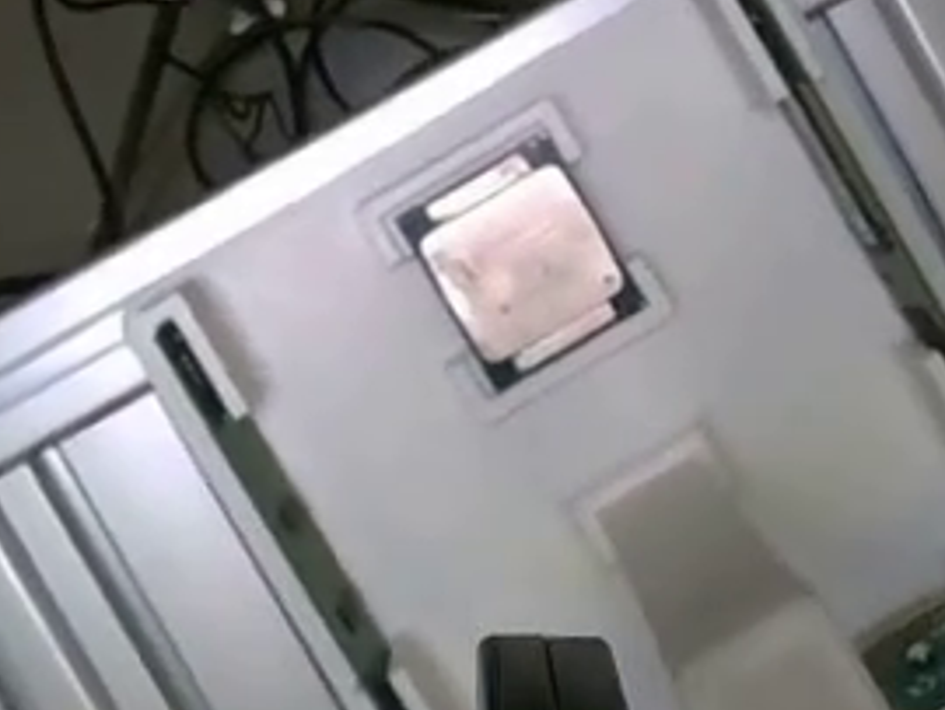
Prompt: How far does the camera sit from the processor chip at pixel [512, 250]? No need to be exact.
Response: The camera is 35 cm from the processor chip at pixel [512, 250].

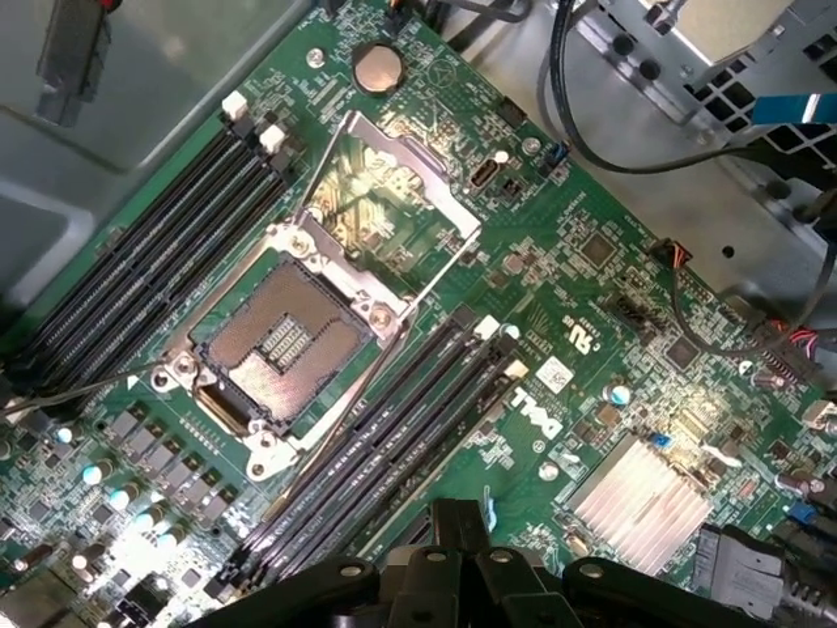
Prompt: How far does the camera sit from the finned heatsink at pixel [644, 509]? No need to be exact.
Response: The camera is 22 cm from the finned heatsink at pixel [644, 509].

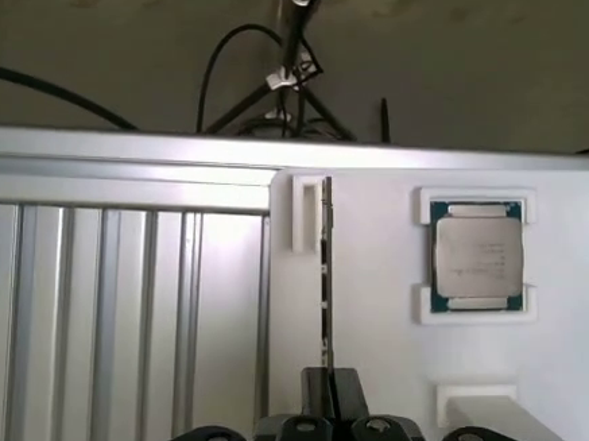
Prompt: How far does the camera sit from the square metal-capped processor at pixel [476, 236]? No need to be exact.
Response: The camera is 25 cm from the square metal-capped processor at pixel [476, 236].

